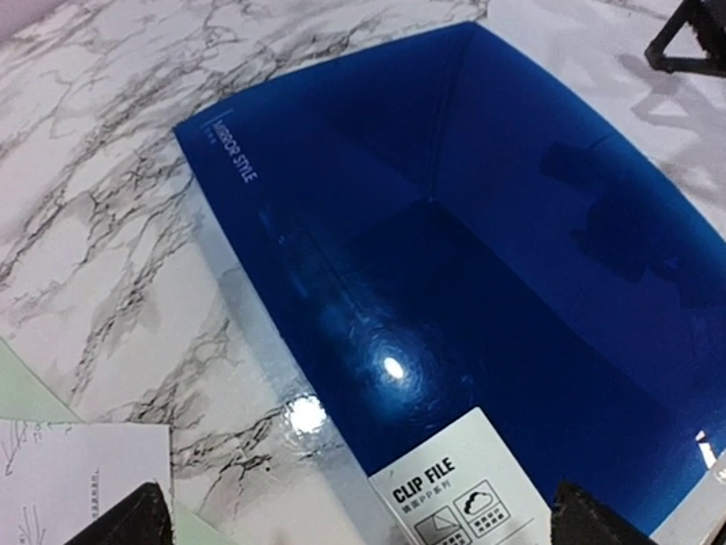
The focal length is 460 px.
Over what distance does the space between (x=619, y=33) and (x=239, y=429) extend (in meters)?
0.441

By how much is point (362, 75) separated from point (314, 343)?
0.175 metres

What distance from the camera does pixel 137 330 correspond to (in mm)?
218

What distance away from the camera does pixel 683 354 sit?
18.4 cm

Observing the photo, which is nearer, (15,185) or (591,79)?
(15,185)

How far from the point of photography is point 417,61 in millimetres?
283

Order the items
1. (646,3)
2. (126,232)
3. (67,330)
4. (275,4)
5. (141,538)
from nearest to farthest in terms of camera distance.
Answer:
(141,538), (67,330), (126,232), (275,4), (646,3)

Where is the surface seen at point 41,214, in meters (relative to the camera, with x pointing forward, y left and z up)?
(0.252, 0.211, 0.039)

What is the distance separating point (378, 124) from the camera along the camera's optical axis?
0.252m

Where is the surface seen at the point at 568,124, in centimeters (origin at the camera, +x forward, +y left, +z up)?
(25.9, -12.8, 9.3)

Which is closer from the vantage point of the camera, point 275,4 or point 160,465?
point 160,465

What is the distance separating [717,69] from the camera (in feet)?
0.776

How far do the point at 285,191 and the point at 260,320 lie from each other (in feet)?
0.214

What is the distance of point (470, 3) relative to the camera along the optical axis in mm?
351

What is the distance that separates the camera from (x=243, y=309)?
0.224 m

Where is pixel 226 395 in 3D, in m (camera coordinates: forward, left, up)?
(0.205, 0.064, -0.057)

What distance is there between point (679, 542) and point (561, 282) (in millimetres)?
151

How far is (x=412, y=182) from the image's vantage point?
232mm

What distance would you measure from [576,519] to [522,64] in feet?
0.961

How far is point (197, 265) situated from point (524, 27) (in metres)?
0.316

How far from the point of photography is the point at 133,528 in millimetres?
74

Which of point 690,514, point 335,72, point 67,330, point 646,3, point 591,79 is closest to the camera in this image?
point 690,514
